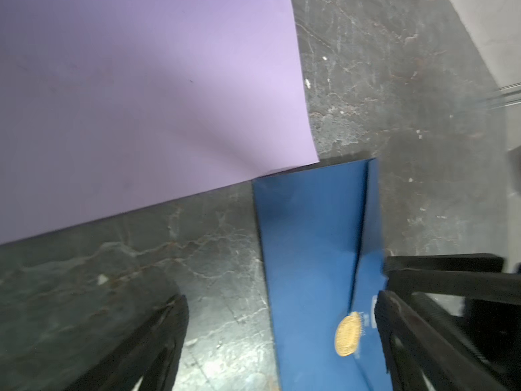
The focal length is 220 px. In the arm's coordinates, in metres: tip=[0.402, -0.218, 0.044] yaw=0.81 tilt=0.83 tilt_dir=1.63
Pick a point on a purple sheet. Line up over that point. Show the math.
Purple sheet: at (135, 99)
Going straight down, the gripper lands at: (251, 289)
Offset right in the picture ≈ -0.055 m
Offset up in the picture ≈ 0.080 m
Picture right, in the arm's axes = (cos(yaw), sin(yaw)) = (cos(0.81), sin(0.81)) = (0.689, 0.724)
Picture up, in the arm's axes = (-sin(yaw), cos(yaw)) = (-0.724, 0.689)
Move = offset right · picture right + offset up · picture up = -0.055 · (0.689, 0.724) + 0.080 · (-0.724, 0.689) = (-0.096, 0.015) m
New position = tip + move = (0.402, -0.218) + (-0.096, 0.015) = (0.306, -0.203) m
Distance to move = √((-0.096)² + 0.015²) = 0.097 m
Lined up before the move (within 0.02 m)? 0.097 ≥ 0.02, so no
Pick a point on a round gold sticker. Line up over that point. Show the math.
Round gold sticker: at (348, 330)
Going straight down, the gripper lands at: (251, 289)
Offset right in the picture ≈ 0.082 m
Offset up in the picture ≈ -0.044 m
Picture right, in the arm's axes = (cos(yaw), sin(yaw)) = (cos(0.81), sin(0.81)) = (0.689, 0.724)
Picture up, in the arm's axes = (-sin(yaw), cos(yaw)) = (-0.724, 0.689)
Move = offset right · picture right + offset up · picture up = 0.082 · (0.689, 0.724) + (-0.044) · (-0.724, 0.689) = (0.088, 0.029) m
New position = tip + move = (0.402, -0.218) + (0.088, 0.029) = (0.490, -0.189) m
Distance to move = √(0.088² + 0.029²) = 0.093 m
Lined up before the move (within 0.02 m)? 0.093 ≥ 0.02, so no
